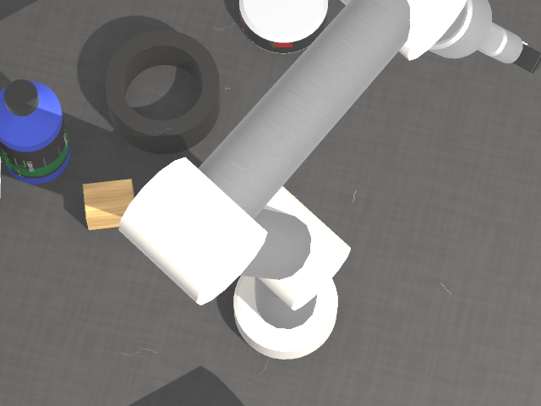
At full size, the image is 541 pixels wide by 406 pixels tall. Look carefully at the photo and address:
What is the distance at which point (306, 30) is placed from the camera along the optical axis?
2.061 metres

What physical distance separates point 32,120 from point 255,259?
1.239 ft

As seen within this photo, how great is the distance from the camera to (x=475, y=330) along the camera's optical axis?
6.566 ft

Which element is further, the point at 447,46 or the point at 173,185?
the point at 447,46

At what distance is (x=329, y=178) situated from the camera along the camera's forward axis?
2050 millimetres

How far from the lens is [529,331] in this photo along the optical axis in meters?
2.001

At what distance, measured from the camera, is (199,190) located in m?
1.534

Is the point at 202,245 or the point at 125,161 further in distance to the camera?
the point at 125,161

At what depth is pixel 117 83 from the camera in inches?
79.87

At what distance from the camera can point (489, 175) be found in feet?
6.729

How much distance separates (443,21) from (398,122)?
1.085 feet

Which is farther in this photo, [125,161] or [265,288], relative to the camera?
[125,161]

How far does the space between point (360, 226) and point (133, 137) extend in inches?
8.95

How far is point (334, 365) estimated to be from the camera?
199.0 cm

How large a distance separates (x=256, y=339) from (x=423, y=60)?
12.98 inches

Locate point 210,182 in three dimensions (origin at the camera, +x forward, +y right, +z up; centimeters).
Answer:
(155.0, -4.2, 1.5)

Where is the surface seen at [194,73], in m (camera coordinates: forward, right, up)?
(2.071, -0.072, 0.123)
